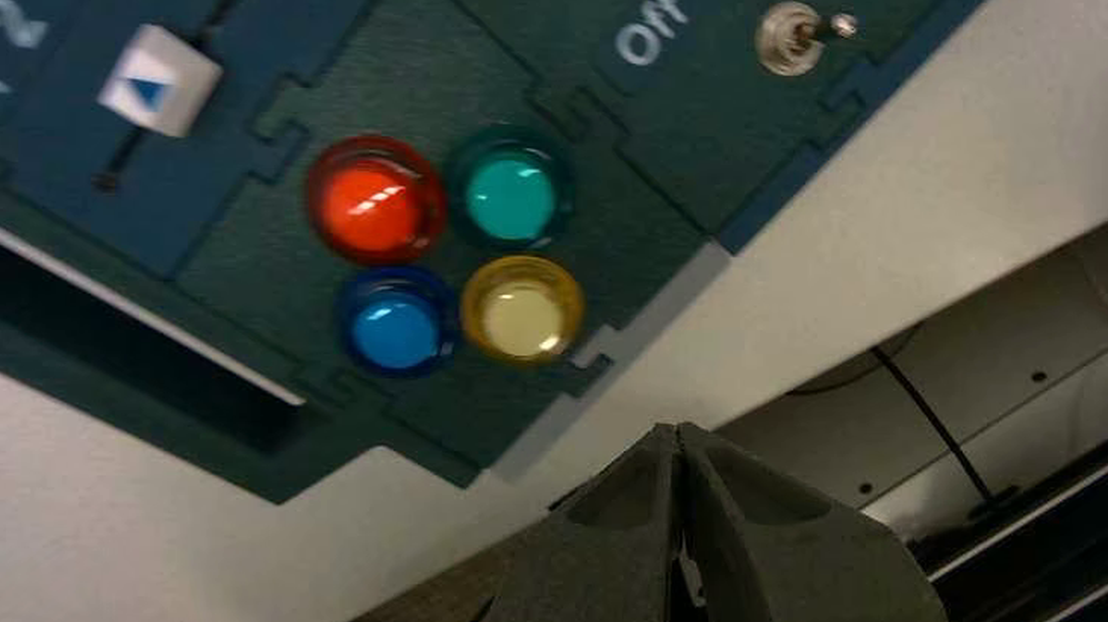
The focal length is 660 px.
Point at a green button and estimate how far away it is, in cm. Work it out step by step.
Position in the image: (509, 186)
Opposite edges: (465, 197), (556, 197)
Span in pixels = 556 - 465 = 91 px
Physical span ~ 2.2 cm
Distance = focal length * physical span / span in pixels = 660 * 2.2 / 91 = 16.0 cm
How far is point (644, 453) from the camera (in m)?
0.120
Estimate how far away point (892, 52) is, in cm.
17.1
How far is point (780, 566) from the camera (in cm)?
7.9
